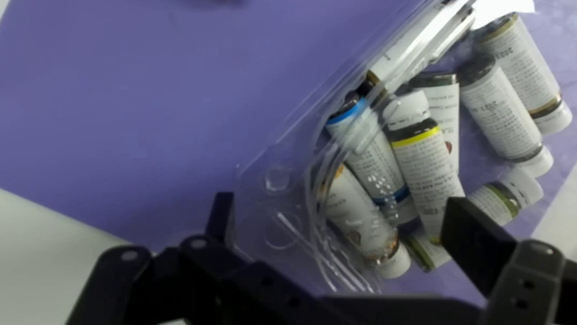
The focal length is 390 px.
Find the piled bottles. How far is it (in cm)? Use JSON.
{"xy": [499, 111], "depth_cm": 20.8}
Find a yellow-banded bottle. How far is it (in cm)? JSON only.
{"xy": [425, 167], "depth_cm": 18.8}
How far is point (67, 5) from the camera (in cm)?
17.5
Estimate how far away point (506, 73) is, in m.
0.21
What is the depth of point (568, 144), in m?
0.25
